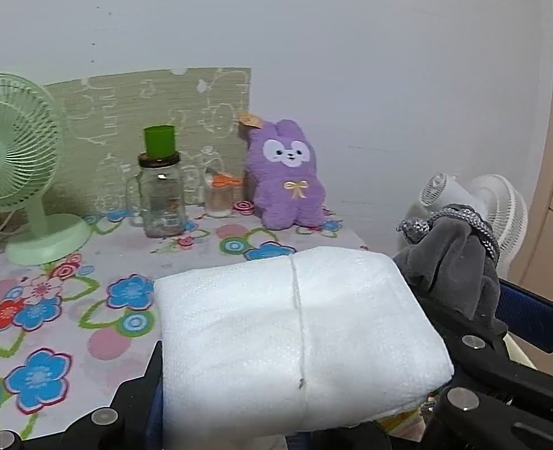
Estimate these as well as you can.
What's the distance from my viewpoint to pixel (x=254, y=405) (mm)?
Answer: The camera is 73 millimetres from pixel (x=254, y=405).
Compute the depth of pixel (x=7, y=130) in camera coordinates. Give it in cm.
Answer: 34.6 centimetres.
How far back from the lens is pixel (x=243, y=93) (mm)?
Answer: Around 658 millimetres.
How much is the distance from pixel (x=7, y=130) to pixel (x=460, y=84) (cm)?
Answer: About 98.9 centimetres, straight-line.
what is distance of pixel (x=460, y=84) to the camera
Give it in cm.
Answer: The camera is 78.7 centimetres from pixel (x=460, y=84).
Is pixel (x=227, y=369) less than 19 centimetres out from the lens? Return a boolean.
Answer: True
